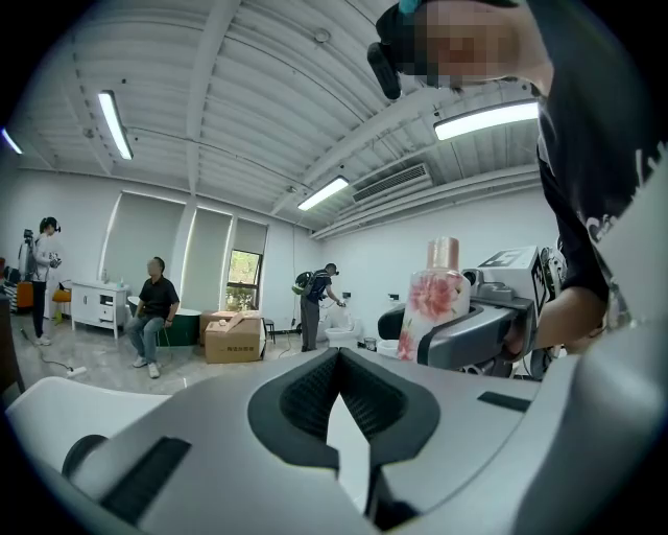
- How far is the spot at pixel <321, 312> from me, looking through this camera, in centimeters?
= 375
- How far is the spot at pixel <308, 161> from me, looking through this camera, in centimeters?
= 212
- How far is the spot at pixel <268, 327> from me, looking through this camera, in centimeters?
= 342
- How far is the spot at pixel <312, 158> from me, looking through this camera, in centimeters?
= 206
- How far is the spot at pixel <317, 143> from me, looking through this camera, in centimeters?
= 178
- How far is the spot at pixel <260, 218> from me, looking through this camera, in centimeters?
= 362
